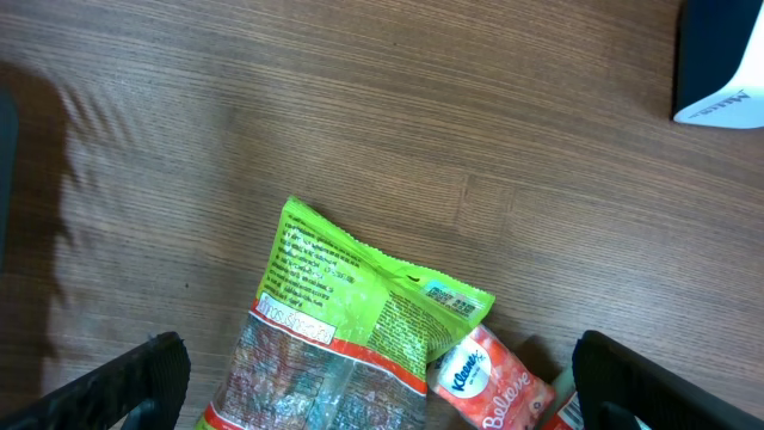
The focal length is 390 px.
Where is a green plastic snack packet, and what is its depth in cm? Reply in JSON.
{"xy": [359, 314], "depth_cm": 22.2}
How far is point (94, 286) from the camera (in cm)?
23.7
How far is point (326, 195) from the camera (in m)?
0.261
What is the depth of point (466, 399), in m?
0.241
